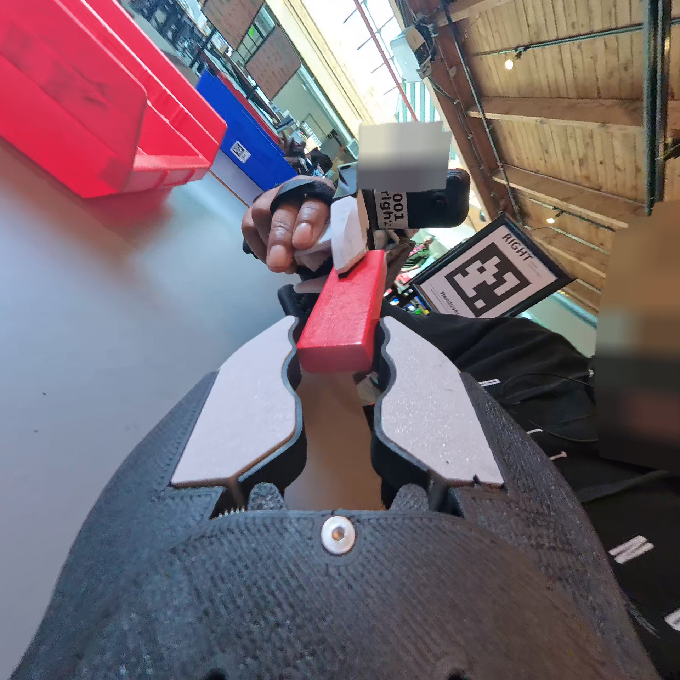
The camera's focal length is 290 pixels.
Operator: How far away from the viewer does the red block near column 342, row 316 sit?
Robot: 0.126 metres.
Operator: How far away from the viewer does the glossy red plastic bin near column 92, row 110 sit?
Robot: 0.194 metres.
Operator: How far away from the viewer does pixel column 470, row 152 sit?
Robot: 4.753 metres.
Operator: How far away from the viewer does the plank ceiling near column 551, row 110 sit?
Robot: 3.246 metres.
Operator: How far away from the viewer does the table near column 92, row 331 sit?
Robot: 0.171 metres.
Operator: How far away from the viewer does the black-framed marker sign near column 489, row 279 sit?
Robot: 0.757 metres.
